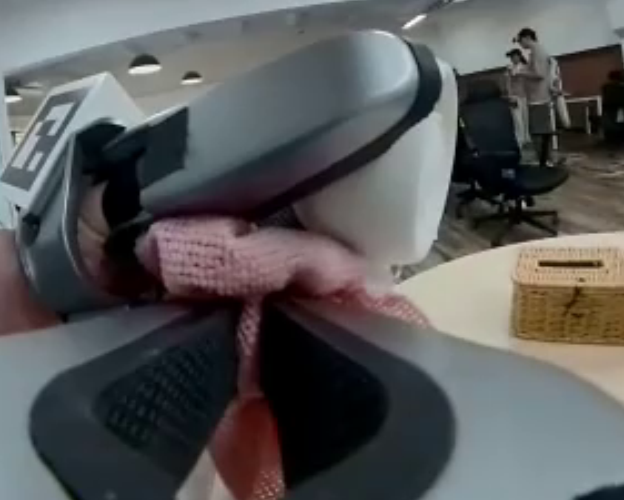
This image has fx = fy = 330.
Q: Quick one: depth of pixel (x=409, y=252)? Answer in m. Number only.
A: 0.105
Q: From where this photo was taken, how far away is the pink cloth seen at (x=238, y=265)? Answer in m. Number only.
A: 0.101
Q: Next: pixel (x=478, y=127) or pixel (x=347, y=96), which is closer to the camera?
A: pixel (x=347, y=96)
